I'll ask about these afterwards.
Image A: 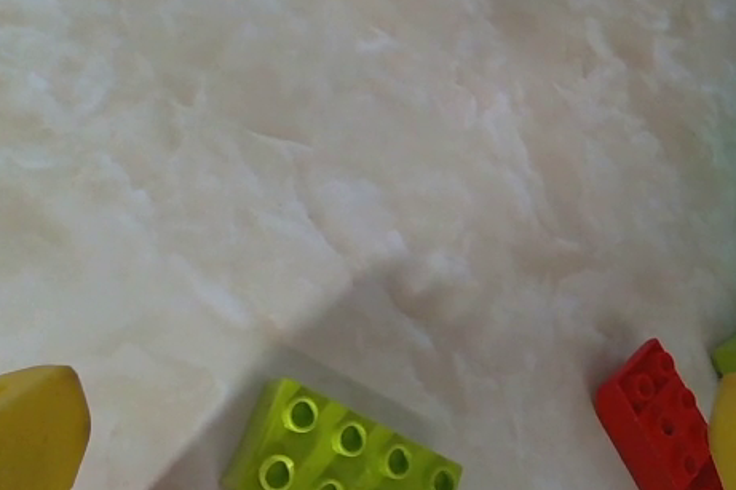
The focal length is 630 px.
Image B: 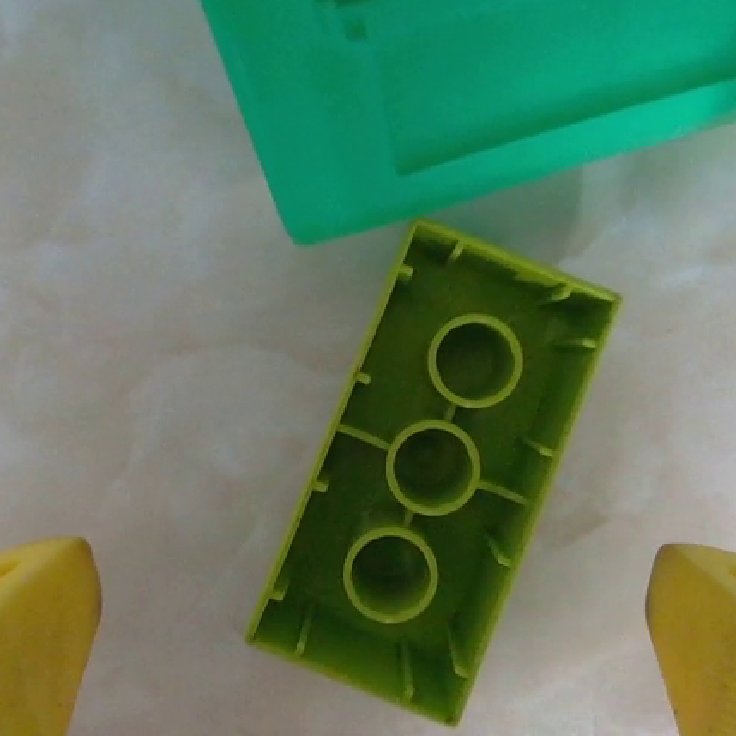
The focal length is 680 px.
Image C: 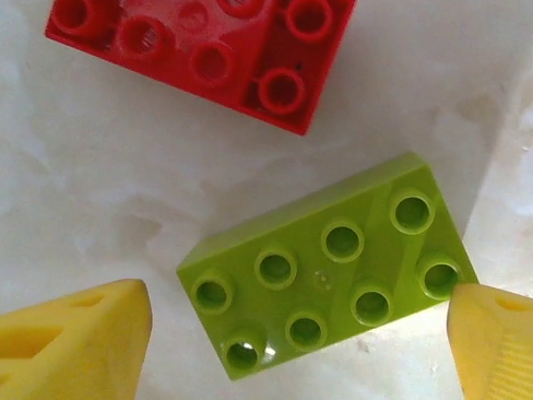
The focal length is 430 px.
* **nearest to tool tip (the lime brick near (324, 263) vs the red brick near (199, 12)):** The lime brick
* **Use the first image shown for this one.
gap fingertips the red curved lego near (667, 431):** 18.6 cm
